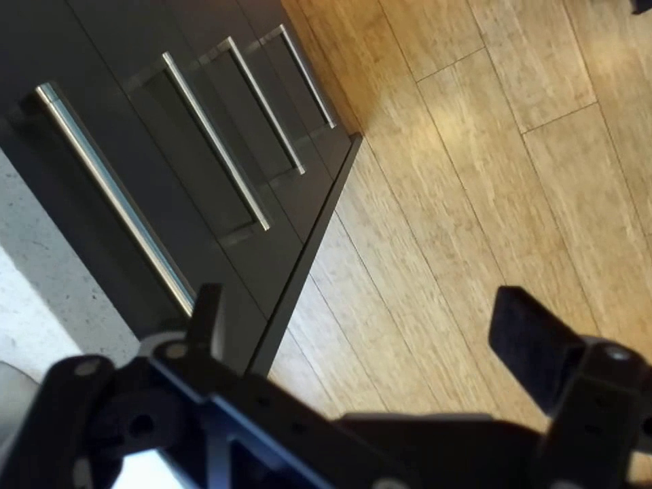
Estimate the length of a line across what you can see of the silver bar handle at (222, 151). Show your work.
Physical span ≈ 17.0 cm
Opposite edges: (164, 53), (268, 229)
Span in the image = sqrt((268 - 164)^2 + (229 - 53)^2) = 204 px
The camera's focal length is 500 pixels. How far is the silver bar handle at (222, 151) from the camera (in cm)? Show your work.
Distance from the camera = focal length * physical span / span in the image = 500 * 17.0 / 204 = 41.7 cm
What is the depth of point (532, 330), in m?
0.135
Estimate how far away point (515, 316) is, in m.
0.144
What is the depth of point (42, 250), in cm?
24.9
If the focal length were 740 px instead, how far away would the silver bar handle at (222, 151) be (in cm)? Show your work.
Distance from the camera = focal length * physical span / span in the image = 740 * 17.0 / 204 = 61.7 cm
